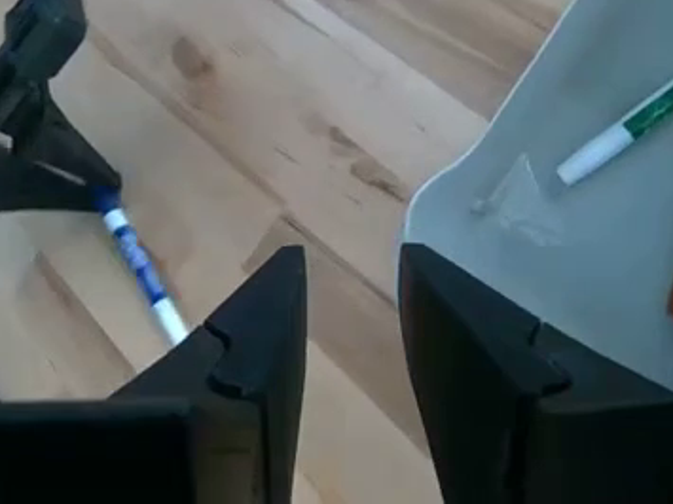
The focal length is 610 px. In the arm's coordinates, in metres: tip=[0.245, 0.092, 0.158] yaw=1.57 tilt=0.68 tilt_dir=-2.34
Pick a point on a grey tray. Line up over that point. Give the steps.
Grey tray: at (573, 237)
Spot straight below the gripper: (527, 243)
Gap right in the picture: about 0.017 m
Gap up in the picture: about 0.002 m
Picture right, in the arm's axes = (cos(yaw), sin(yaw)) = (cos(1.57), sin(1.57)) = (0.001, 1.000)
Picture up, in the arm's axes = (-sin(yaw), cos(yaw)) = (-1.000, 0.001)
Move = gap right * picture right + gap up * picture up = 0.017 * (0.001, 1.000) + 0.002 * (-1.000, 0.001) = (-0.002, 0.017) m
Target = tip + move = (0.245, 0.092) + (-0.002, 0.017) = (0.243, 0.109) m
Distance to move = sqrt((-0.002)^2 + 0.017^2) = 0.017 m
Lined up to begin with (within 0.02 m)? 0.017 < 0.02, so yes
